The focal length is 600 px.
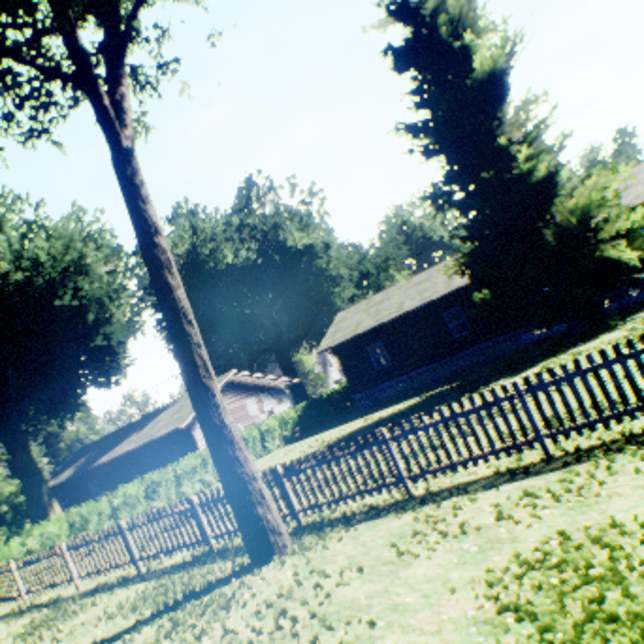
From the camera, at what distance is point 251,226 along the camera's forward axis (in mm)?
54809

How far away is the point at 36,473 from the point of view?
36.7 metres

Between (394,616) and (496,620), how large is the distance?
48.9 inches

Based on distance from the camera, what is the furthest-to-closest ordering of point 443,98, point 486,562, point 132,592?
1. point 443,98
2. point 132,592
3. point 486,562

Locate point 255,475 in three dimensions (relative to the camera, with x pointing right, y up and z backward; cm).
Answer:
(-128, -289, -1100)

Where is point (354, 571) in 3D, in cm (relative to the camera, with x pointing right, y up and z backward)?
(43, -355, -842)

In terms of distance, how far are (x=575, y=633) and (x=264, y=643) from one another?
355 cm

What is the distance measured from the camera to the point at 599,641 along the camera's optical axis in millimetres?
4700

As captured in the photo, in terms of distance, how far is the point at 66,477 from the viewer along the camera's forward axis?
4285 centimetres

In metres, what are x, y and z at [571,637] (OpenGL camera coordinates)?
(1.91, -2.48, -4.86)

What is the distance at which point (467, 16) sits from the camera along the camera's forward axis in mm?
31663

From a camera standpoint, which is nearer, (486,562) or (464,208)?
(486,562)

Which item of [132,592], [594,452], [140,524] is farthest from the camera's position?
[140,524]

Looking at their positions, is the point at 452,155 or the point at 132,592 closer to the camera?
the point at 132,592

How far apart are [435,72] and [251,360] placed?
36.0 metres

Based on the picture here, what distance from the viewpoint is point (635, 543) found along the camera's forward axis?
6.11 meters

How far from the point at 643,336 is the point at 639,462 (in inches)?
90.9

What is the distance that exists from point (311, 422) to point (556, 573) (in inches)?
1351

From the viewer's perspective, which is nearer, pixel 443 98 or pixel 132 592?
pixel 132 592

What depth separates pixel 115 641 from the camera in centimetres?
927

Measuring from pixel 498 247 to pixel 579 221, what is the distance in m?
3.75

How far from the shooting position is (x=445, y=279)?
37433 mm

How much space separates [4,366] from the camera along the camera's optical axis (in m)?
33.2
